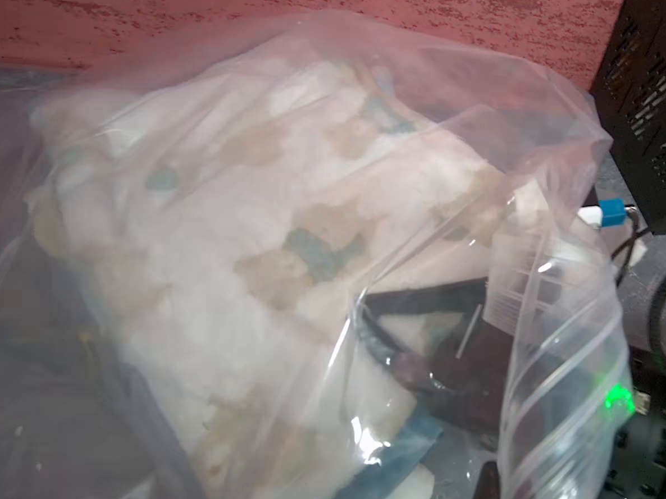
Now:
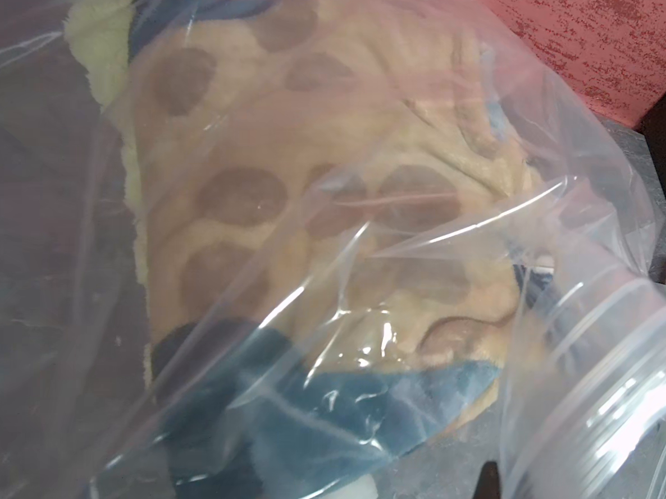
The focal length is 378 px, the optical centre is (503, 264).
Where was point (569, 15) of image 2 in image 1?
[470, 27]
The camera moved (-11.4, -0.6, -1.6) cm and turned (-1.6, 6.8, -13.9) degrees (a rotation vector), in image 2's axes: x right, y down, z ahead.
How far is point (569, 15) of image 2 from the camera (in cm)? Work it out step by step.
Same point in image 1: (470, 27)
Lens distortion: small, but non-square pixels can throw off triangulation
Depth ≈ 49.5 cm
